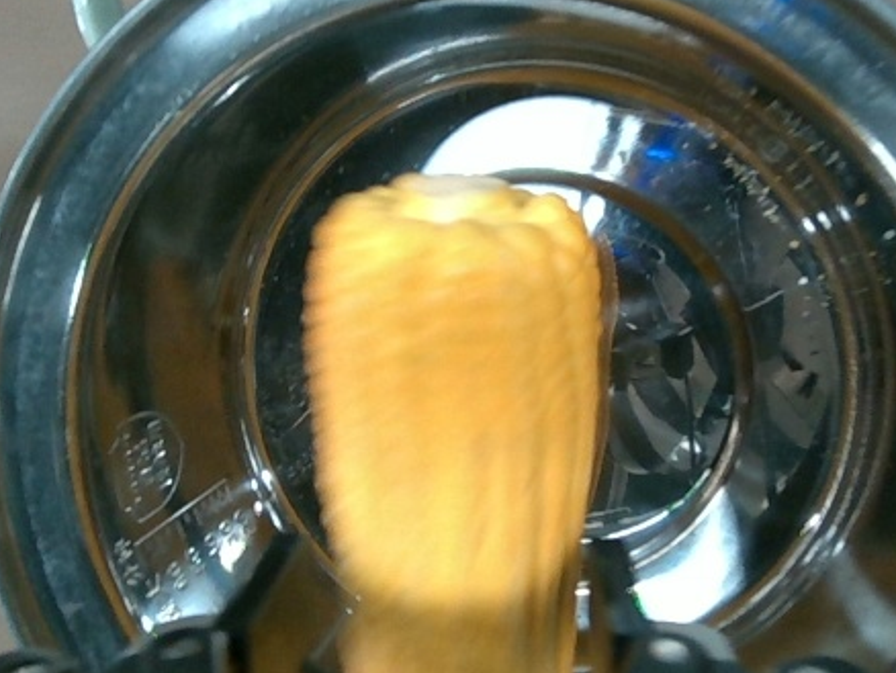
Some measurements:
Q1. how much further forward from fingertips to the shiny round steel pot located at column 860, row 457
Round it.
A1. Still 5 centimeters.

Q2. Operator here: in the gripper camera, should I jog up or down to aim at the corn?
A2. Head up to aim at the corn.

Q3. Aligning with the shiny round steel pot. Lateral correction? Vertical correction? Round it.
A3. 11 centimeters right and 1 centimeter up, then it's aligned.

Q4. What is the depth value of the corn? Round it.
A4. 15 centimeters from the camera.

